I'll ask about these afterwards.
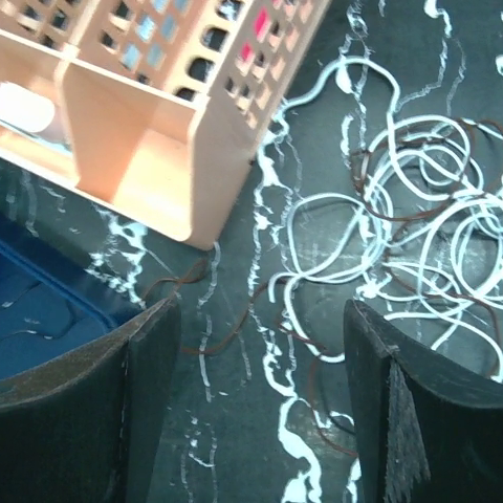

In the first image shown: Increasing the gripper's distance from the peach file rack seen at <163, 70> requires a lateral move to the right.
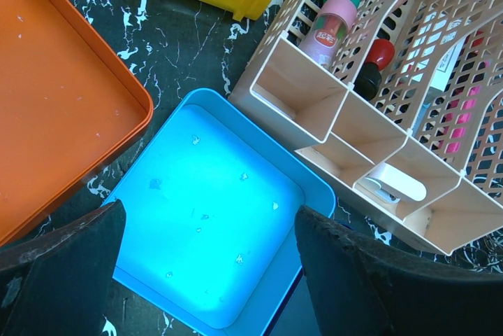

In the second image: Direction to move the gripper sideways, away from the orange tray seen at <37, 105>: right.
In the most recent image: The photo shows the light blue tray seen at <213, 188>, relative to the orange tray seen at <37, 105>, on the right.
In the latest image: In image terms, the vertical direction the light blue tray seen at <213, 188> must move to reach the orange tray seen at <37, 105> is up.
